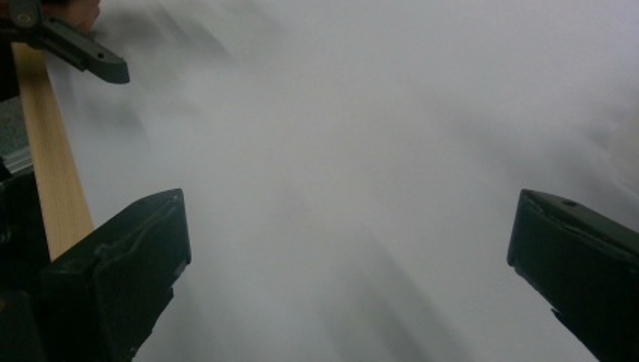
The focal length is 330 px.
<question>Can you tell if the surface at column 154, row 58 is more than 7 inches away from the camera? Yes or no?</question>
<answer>yes</answer>
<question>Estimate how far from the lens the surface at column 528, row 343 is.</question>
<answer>13.1 centimetres</answer>
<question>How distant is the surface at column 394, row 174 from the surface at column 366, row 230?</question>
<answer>3.7 centimetres</answer>
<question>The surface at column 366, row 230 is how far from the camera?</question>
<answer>16.3 centimetres</answer>
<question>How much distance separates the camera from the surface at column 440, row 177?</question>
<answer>17.6 centimetres</answer>
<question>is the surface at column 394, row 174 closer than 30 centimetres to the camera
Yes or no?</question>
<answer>yes</answer>
